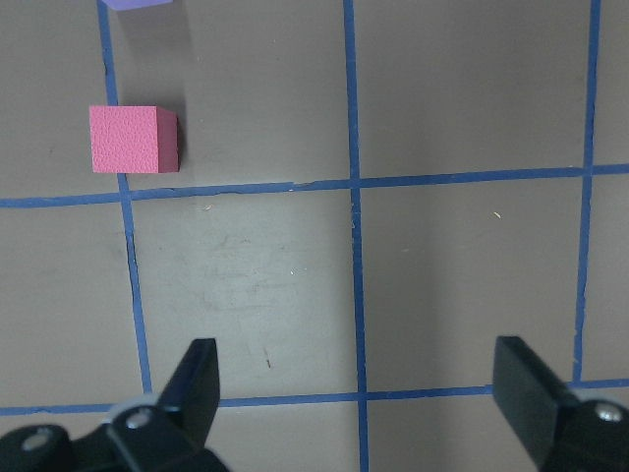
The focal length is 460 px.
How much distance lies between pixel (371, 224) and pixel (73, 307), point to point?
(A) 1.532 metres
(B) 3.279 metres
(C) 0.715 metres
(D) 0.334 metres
D
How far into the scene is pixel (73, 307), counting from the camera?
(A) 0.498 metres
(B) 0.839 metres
A
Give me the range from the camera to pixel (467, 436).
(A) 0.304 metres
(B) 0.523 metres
B
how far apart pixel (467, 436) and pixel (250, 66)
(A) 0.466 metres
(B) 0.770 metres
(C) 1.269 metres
A
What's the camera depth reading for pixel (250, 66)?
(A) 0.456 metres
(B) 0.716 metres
A
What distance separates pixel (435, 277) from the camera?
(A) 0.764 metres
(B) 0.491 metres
B
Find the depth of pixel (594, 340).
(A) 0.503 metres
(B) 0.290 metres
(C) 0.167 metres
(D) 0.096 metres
A
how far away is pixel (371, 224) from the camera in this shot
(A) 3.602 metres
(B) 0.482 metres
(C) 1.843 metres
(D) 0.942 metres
B
